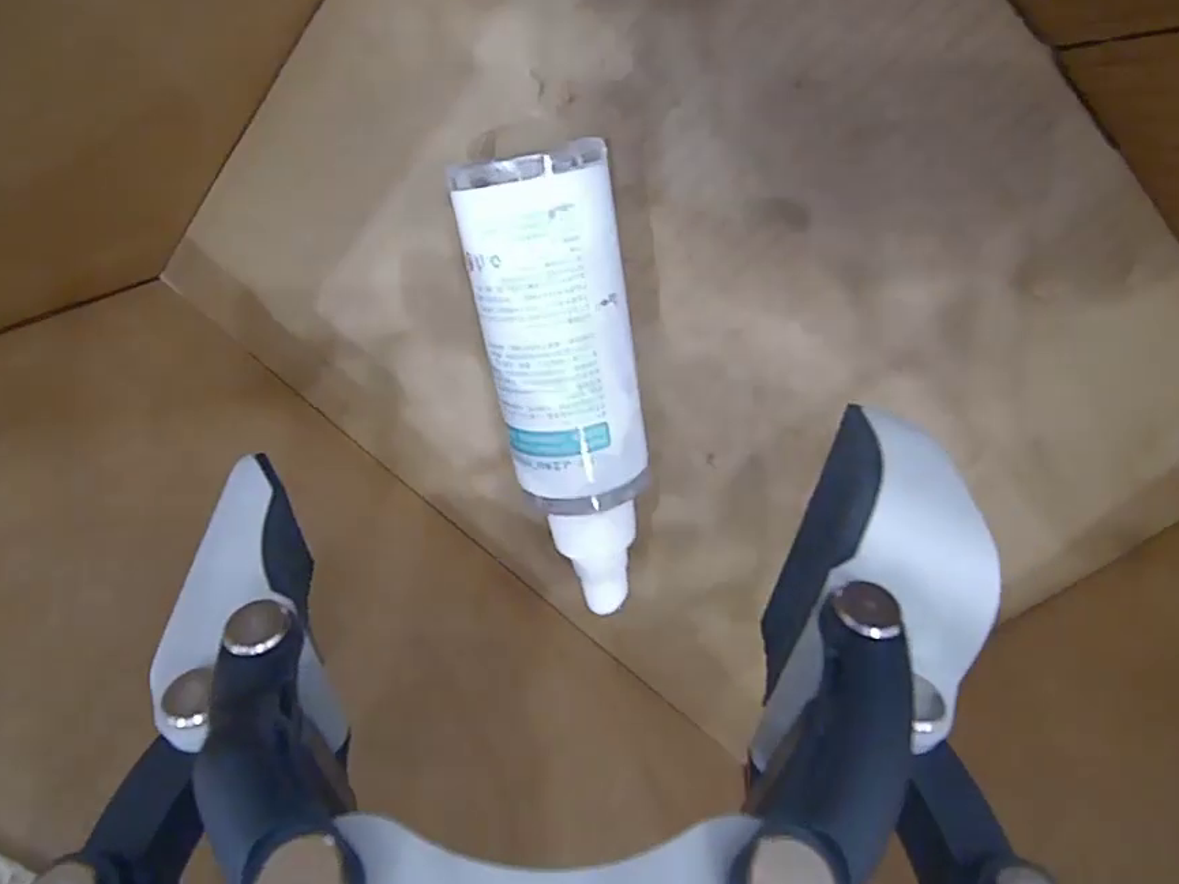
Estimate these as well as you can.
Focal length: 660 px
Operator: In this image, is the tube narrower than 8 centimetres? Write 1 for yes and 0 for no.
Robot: 1
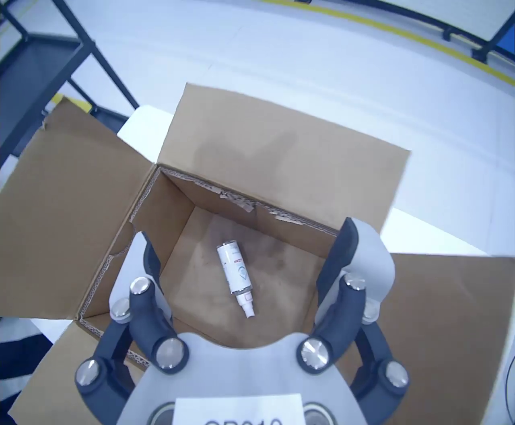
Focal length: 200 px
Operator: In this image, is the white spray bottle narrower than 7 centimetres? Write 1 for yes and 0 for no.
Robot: 1
